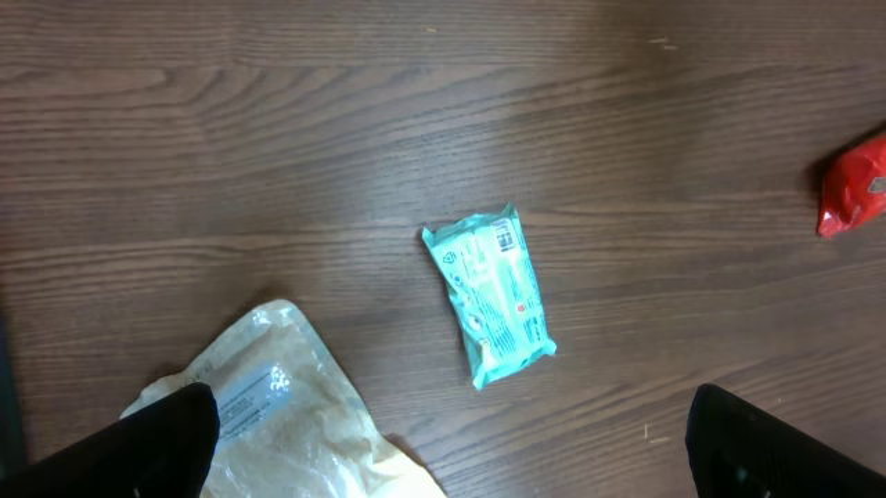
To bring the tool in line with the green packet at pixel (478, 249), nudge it right.
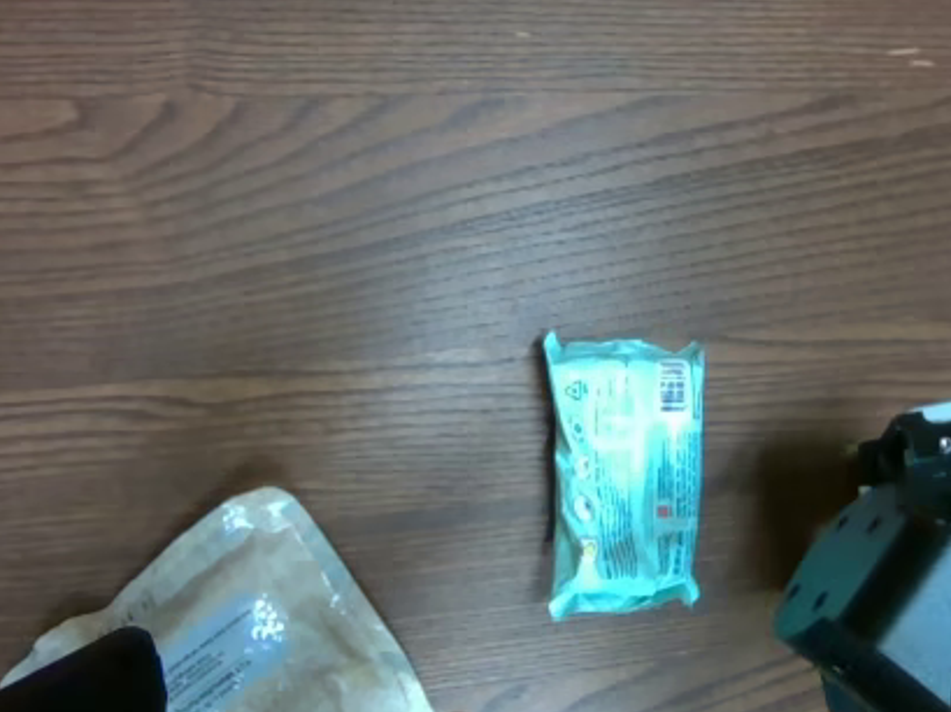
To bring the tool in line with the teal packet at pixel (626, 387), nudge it right.
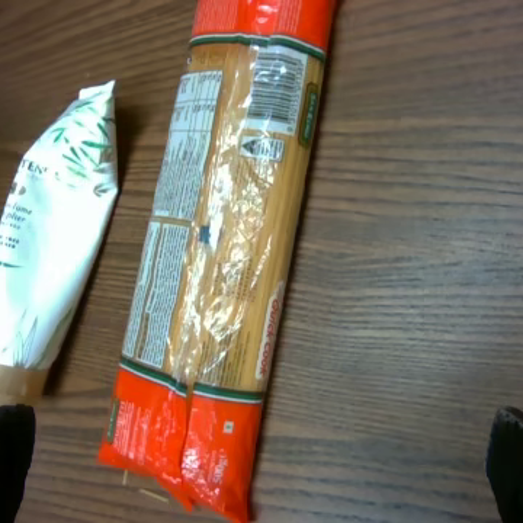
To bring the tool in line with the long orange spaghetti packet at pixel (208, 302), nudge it left.
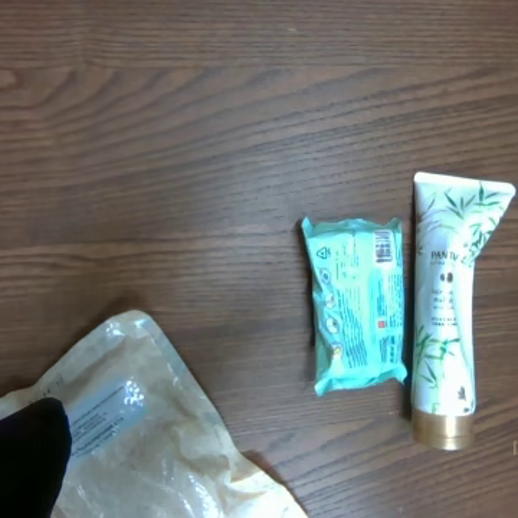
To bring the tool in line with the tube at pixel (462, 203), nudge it right.
